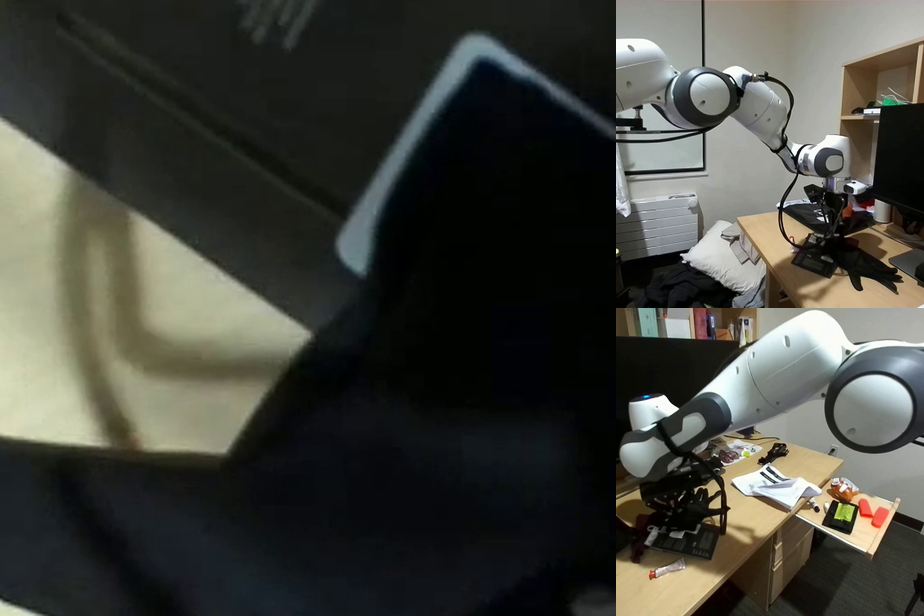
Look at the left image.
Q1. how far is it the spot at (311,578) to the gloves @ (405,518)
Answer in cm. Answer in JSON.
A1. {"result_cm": 1.9}

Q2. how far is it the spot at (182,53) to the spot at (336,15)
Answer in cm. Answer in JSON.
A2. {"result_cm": 2.4}

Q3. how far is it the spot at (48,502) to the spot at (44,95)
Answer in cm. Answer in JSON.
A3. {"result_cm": 6.2}

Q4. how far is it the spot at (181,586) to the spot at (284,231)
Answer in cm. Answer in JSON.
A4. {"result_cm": 5.6}

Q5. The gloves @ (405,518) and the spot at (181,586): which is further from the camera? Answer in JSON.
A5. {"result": "spot at (181,586)"}

